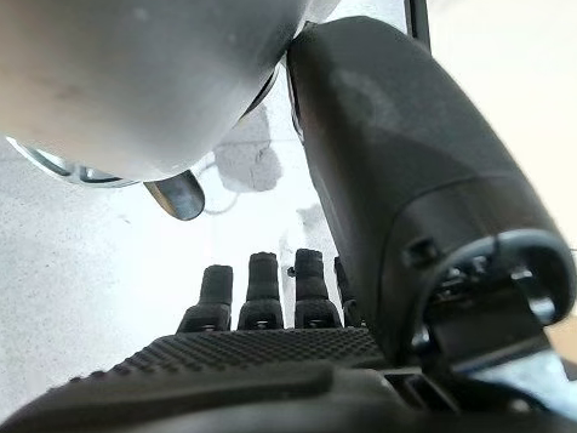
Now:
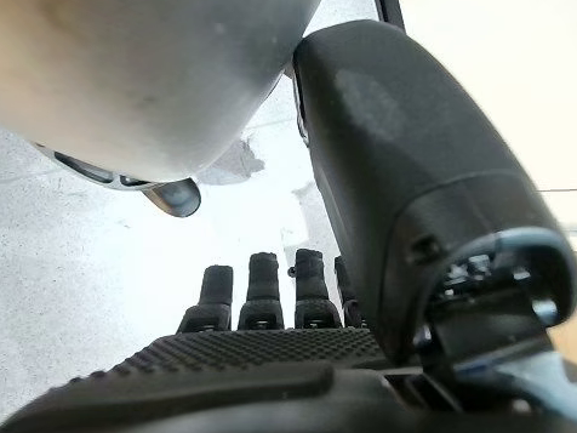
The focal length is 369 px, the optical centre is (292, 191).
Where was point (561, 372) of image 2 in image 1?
on the gripper
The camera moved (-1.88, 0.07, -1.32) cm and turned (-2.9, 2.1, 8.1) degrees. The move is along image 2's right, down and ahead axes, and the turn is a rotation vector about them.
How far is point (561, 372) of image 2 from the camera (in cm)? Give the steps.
Match in image 1: it moves with the camera, so can't triangulate
Depth by eye ≈ 4.7 cm
